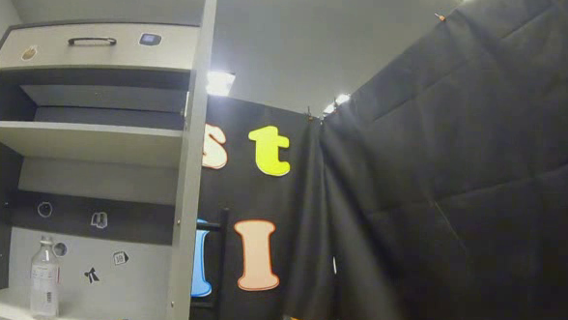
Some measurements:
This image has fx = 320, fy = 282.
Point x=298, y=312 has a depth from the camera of 1062 millimeters.
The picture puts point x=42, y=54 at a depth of 489 millimeters.
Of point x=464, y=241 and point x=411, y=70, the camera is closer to point x=464, y=241.
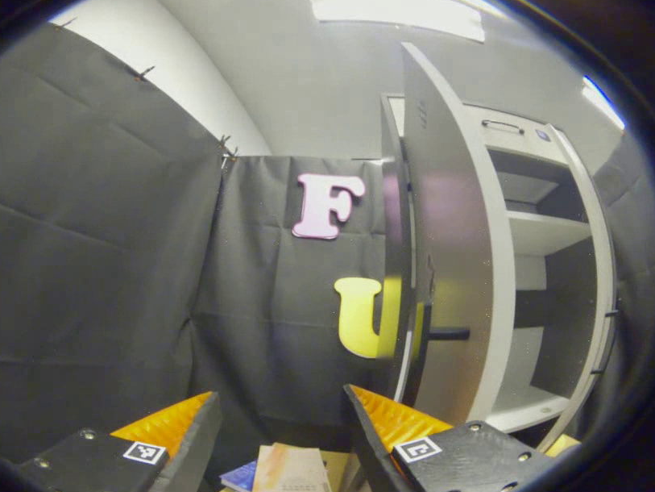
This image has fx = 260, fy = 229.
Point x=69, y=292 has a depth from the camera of 371 millimeters.
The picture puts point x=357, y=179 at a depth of 1105 millimeters.
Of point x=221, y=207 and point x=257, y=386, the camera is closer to point x=257, y=386.
